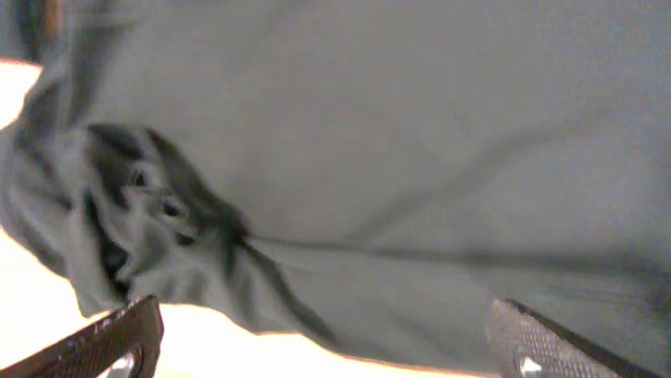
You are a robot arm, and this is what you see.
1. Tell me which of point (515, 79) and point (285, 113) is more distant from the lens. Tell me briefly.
point (285, 113)
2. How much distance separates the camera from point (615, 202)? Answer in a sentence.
It's roughly 223mm from the lens.
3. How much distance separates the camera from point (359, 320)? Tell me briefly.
About 277mm from the camera.
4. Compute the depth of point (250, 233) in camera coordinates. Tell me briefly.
Roughly 293mm.
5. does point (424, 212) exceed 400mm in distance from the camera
Nope
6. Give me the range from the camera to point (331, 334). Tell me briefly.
Looks like 284mm.
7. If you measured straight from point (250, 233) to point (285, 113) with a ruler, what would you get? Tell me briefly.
~106mm
